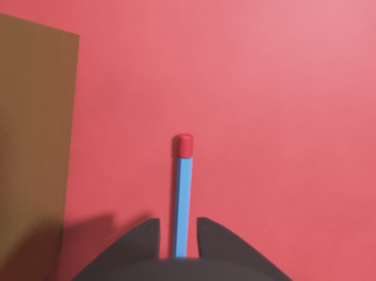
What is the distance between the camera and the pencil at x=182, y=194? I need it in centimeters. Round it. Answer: 14 cm or so.
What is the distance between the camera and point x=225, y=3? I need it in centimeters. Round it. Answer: 12 cm or so.
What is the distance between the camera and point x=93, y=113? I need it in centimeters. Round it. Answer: 13 cm or so.
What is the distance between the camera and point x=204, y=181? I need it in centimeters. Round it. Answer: 15 cm or so.
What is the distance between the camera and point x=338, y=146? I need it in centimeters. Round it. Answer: 14 cm or so.
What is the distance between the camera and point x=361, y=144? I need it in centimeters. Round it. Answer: 14 cm or so.
